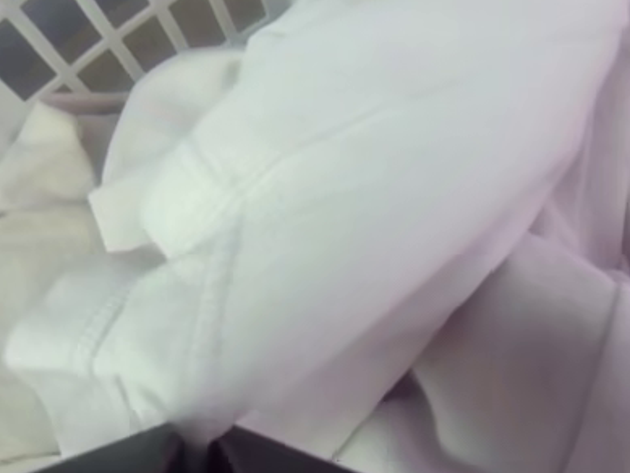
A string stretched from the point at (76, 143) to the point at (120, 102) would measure 1.1 inches.
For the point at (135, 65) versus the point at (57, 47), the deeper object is the point at (135, 65).
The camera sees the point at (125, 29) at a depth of 7.1 inches.
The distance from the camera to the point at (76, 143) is 7.0 inches.
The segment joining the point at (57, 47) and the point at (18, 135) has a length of 1.4 inches.
